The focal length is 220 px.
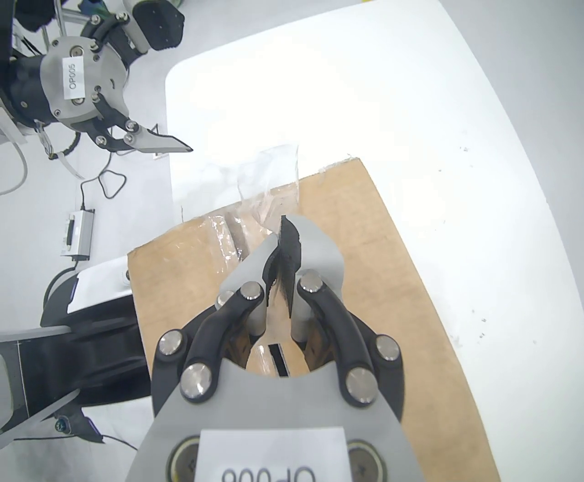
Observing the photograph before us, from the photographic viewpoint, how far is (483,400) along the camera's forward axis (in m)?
0.262

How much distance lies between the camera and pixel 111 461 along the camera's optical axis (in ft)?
3.076

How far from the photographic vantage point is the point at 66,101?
6.65 inches

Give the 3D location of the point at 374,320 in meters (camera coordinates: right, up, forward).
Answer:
(0.065, -0.062, 0.156)

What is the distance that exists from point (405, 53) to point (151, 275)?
0.524 m

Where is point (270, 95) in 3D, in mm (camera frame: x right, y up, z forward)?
(-25, 259, 402)

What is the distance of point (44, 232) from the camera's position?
121.8 centimetres

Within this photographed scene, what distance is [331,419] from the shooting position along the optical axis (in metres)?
0.054

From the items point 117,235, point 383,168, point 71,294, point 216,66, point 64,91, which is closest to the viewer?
point 64,91

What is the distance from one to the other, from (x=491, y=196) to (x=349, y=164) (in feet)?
0.917

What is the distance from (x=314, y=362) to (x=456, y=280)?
0.313m

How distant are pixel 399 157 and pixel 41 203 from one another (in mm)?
1913

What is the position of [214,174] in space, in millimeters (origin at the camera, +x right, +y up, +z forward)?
(-126, 109, 396)

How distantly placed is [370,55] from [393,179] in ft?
0.807

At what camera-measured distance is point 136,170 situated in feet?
3.826

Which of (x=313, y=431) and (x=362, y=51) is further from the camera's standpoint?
(x=362, y=51)

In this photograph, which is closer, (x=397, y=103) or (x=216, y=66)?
(x=397, y=103)

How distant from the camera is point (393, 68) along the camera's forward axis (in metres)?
0.366

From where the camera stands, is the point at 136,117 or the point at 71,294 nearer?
the point at 71,294

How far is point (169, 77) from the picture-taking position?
462 millimetres

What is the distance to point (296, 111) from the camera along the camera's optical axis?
0.386 metres

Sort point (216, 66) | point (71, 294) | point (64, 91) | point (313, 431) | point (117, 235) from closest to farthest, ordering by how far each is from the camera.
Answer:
point (313, 431) < point (64, 91) < point (216, 66) < point (71, 294) < point (117, 235)

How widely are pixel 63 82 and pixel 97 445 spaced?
157.6 cm
